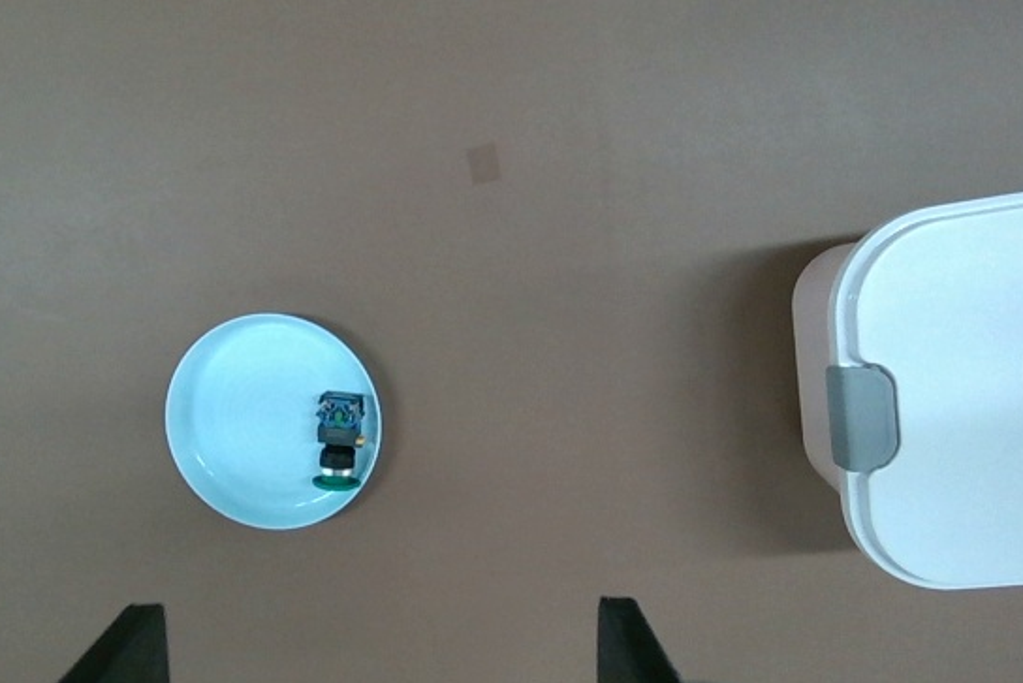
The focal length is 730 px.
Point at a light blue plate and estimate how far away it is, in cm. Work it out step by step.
Location: (245, 390)
Edges: (166, 421), (380, 421)
Span in pixels = 380 - 166 = 214 px
True span ≈ 18.3 cm
Distance from the camera = focal length × true span / span in pixels = 730 × 18.3 / 214 = 62.4 cm
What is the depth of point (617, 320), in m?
0.594
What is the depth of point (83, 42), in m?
0.606
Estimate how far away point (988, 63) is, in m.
0.547
